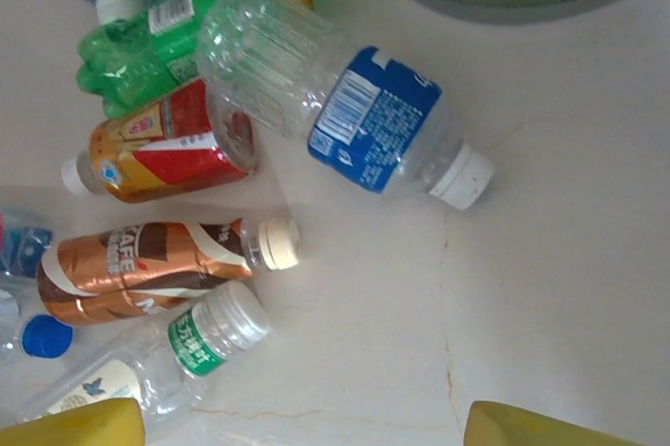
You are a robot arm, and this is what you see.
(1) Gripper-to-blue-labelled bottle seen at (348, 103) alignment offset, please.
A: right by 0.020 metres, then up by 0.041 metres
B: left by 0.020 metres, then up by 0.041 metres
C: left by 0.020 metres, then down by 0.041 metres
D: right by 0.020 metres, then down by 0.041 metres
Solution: A
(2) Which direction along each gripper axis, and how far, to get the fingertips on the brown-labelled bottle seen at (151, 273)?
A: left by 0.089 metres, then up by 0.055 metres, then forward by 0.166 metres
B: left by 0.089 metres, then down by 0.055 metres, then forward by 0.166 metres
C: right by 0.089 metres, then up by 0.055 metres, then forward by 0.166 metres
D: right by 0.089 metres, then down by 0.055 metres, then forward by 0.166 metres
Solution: B
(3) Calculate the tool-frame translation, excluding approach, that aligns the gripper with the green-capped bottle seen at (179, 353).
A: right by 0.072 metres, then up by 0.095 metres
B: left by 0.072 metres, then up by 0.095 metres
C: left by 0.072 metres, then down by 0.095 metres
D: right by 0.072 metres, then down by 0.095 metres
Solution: C
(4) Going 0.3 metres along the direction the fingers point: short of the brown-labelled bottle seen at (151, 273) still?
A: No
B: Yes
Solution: A
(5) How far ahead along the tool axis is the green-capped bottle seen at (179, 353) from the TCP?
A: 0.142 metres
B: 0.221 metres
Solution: A
